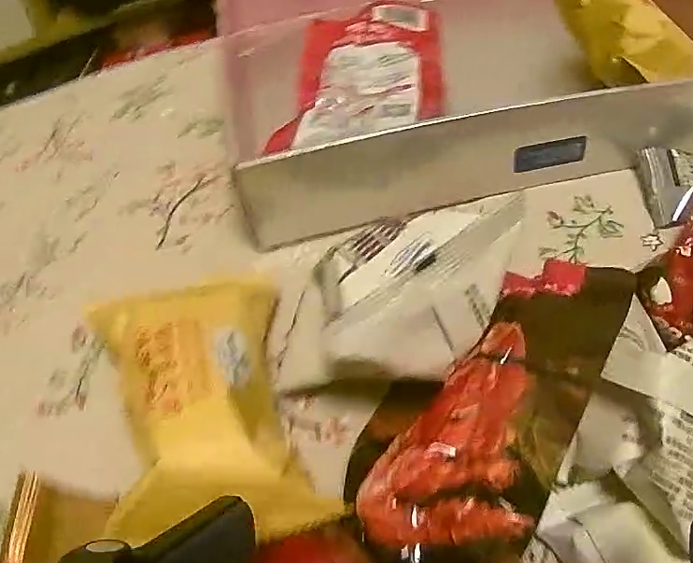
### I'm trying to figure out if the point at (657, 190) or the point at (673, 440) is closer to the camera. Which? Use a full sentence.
In the comparison between the point at (657, 190) and the point at (673, 440), the closer to the camera is the point at (673, 440).

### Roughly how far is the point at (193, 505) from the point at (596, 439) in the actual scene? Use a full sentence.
As the crow flies, the point at (193, 505) to the point at (596, 439) is 4.5 inches.

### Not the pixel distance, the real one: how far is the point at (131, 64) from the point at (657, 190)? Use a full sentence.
Taking depth into account, the point at (131, 64) and the point at (657, 190) are 12.4 inches apart.

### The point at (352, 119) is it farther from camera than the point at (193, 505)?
yes

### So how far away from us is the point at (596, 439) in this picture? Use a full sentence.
The point at (596, 439) has a depth from the camera of 7.3 inches.

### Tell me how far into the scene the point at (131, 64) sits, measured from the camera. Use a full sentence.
From the lens, the point at (131, 64) is about 16.1 inches away.

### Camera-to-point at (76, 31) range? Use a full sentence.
In camera coordinates, the point at (76, 31) has a depth of 29.0 inches.

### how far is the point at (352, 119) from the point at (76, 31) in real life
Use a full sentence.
Going straight from the point at (76, 31) to the point at (352, 119) covers 22.7 inches.

